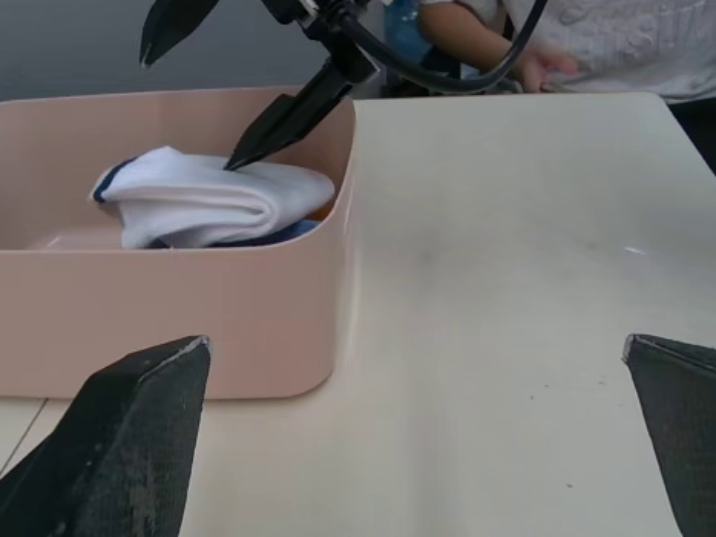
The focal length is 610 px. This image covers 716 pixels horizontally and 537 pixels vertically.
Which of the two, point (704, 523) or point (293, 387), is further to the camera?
point (293, 387)

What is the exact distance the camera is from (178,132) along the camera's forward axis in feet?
1.24

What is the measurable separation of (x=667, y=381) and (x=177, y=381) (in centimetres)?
6.9

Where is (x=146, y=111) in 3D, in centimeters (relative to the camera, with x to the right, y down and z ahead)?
(-12.8, -9.5, 37.2)

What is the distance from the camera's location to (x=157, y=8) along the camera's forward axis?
294 mm

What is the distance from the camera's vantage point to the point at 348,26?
21.9 centimetres

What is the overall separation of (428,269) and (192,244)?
0.453 ft

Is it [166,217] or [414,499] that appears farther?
[166,217]

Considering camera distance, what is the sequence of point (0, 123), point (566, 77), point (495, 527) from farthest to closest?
point (566, 77), point (0, 123), point (495, 527)

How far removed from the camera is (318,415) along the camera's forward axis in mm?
282

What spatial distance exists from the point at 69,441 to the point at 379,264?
12.22 inches

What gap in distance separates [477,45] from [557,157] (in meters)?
0.53

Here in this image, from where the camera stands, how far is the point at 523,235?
15.11 inches

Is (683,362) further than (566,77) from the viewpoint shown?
No

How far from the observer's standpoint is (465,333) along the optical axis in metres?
0.32

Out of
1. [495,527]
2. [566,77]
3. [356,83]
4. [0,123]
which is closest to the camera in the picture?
[495,527]

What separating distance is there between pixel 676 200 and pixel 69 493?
1.390 feet

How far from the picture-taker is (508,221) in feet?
1.30

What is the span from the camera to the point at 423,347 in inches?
12.19

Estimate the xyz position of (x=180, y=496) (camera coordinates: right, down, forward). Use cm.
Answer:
(-2.5, 3.2, 8.3)

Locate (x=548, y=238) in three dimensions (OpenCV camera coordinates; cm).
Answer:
(11.8, -1.8, 37.8)

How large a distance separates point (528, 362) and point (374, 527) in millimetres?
112

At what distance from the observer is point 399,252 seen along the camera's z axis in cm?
37.9
